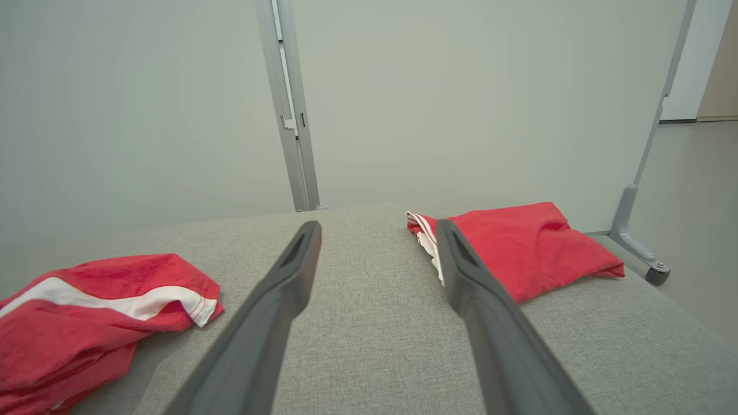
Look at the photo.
<question>How far is it from pixel [591, 100] over to pixel [398, 221]?
Options: 105.3 cm | 63.3 cm</question>
<answer>63.3 cm</answer>
<question>So how far away from us is pixel [398, 221] in this picture?
Options: 65.2 cm | 44.2 cm | 142.2 cm | 96.3 cm</question>
<answer>44.2 cm</answer>
<question>I'd like the distance from the camera to pixel [591, 100].
Options: 69.6 cm | 38.5 cm</question>
<answer>69.6 cm</answer>
<question>What distance is pixel [438, 67] from the camera at?
Options: 11.9 cm | 20.7 cm | 63.2 cm | 36.2 cm</question>
<answer>63.2 cm</answer>
<question>So which is further, pixel [283, 326] or pixel [552, 143]?
Options: pixel [552, 143] | pixel [283, 326]</question>
<answer>pixel [552, 143]</answer>
